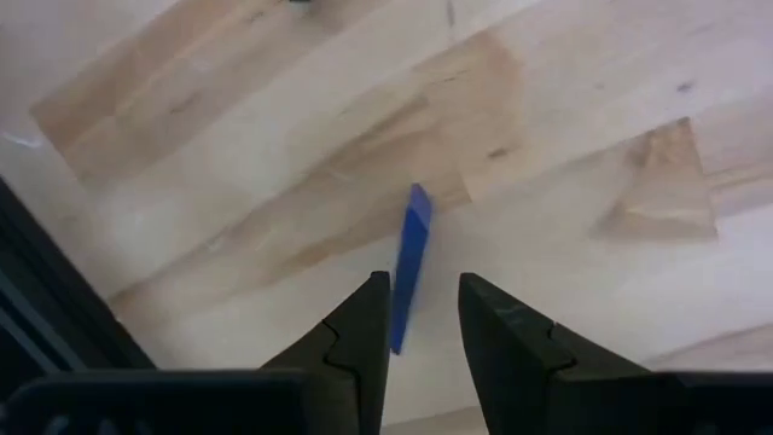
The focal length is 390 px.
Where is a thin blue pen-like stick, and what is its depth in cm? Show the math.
Position in the image: (411, 261)
Edges: (395, 353), (422, 187)
Apparent span = sqrt((422 - 395)^2 + (353 - 187)^2) = 168 px
Physical span ≈ 5.3 cm
Distance from the camera = focal length * physical span / apparent span = 390 * 5.3 / 168 = 12.3 cm
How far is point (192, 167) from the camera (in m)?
0.130
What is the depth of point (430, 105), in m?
0.113
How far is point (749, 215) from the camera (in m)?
0.113
